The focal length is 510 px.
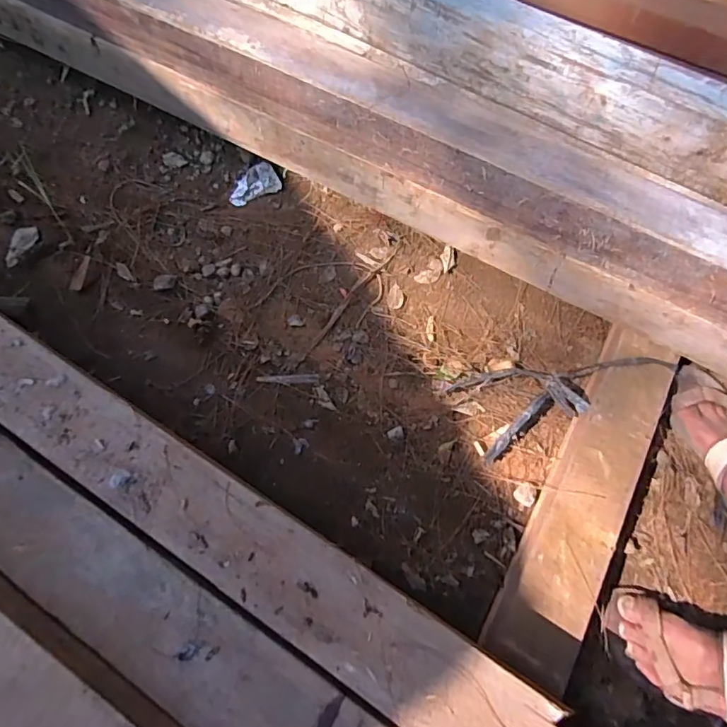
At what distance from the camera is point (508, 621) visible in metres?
0.659

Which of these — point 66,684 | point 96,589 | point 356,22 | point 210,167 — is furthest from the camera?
point 210,167

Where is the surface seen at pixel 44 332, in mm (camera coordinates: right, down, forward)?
(-491, -56, 819)

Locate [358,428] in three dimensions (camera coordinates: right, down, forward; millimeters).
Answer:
(-5, 92, 796)

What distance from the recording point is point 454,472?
0.769 meters

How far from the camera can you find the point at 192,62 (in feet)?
2.484

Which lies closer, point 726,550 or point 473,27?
point 473,27

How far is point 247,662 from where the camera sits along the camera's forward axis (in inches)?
22.61

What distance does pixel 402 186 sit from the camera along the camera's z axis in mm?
749

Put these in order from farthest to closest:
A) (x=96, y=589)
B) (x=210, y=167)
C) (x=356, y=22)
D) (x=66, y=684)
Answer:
1. (x=210, y=167)
2. (x=356, y=22)
3. (x=96, y=589)
4. (x=66, y=684)

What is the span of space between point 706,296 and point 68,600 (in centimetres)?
81.3

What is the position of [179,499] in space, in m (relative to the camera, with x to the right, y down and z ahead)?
(-0.205, 0.147, 0.618)

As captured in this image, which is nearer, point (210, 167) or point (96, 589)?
point (96, 589)

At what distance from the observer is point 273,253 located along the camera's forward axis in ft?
2.879

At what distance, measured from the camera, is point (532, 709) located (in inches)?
21.58

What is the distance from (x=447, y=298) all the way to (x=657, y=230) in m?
0.343

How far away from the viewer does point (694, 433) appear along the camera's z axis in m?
0.742

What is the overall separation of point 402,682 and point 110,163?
0.942m

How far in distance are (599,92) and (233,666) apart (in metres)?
0.770

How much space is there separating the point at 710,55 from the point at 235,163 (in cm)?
77.7

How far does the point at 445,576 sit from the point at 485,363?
12.01 inches

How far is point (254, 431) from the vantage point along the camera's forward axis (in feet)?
2.603

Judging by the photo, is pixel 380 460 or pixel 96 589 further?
pixel 380 460
